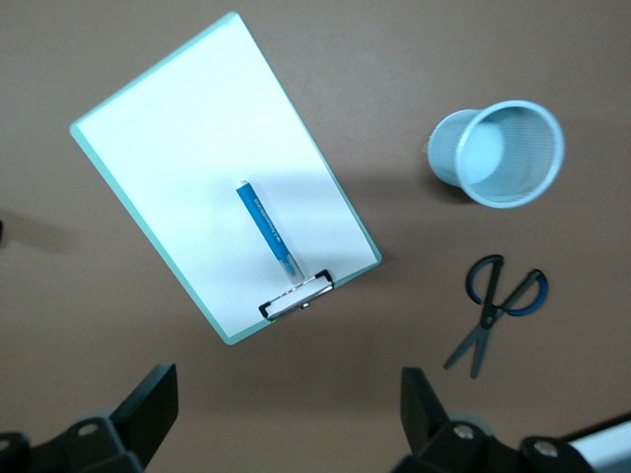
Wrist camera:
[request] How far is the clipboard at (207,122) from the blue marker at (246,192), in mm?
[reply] 86 mm or so.
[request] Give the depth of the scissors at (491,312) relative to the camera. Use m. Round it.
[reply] Roughly 0.46 m from the viewpoint.
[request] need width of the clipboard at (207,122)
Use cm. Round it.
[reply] Approximately 31 cm.
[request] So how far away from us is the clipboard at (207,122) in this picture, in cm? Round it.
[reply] Somewhere near 41 cm.
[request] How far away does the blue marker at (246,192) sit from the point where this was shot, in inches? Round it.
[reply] Roughly 16 in.
